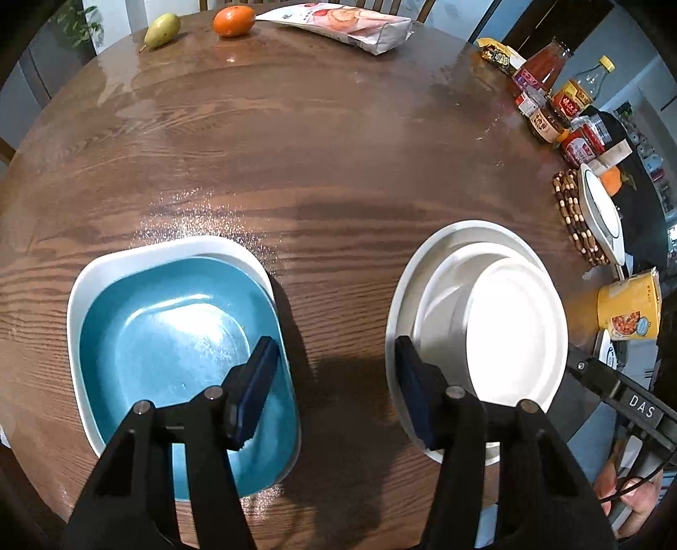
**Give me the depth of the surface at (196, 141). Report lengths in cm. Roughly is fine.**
Roughly 17 cm from the viewpoint.

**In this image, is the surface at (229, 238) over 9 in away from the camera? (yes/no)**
no

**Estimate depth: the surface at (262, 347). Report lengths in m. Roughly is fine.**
About 0.11 m from the camera.

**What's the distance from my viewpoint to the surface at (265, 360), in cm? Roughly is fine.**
Maybe 10 cm.

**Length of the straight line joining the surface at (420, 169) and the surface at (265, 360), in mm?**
They're about 200 mm apart.

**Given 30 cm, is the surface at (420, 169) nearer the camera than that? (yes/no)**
yes

